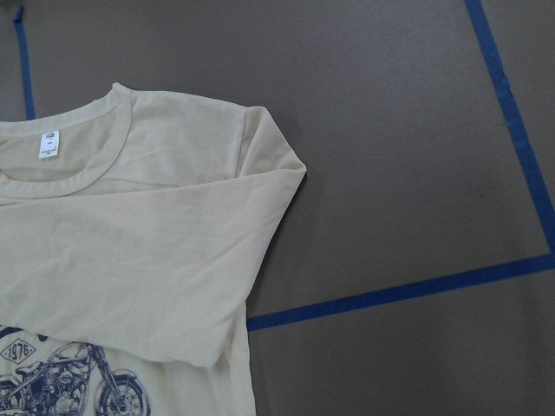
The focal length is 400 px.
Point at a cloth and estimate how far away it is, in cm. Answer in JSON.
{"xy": [137, 231], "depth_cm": 33.6}
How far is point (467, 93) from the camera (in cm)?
28.4
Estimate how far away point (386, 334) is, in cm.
28.0
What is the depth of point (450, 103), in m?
0.286
